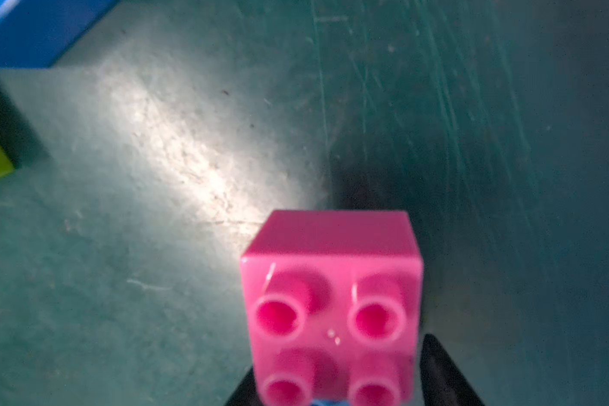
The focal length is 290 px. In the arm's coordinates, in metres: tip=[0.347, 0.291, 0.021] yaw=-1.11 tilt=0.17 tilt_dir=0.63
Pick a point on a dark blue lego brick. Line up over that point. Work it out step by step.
Dark blue lego brick: pixel (17, 3)
Spot straight below the gripper: (359, 345)
Gap right in the picture: about -0.068 m
Gap up in the picture: about 0.094 m
Picture right, in the arm's axes = (cos(yaw), sin(yaw)) = (cos(-1.11), sin(-1.11)) = (0.445, -0.896)
Picture up, in the arm's axes = (-sin(yaw), cos(yaw)) = (0.896, 0.445)
Move = gap right * picture right + gap up * picture up = -0.068 * (0.445, -0.896) + 0.094 * (0.896, 0.445) = (0.054, 0.103) m
New position = tip + move = (0.347, 0.291) + (0.054, 0.103) = (0.401, 0.394) m
Length of the move = sqrt(0.054^2 + 0.103^2) = 0.116 m
Lined up already (within 0.02 m)? 0.116 >= 0.02, so no
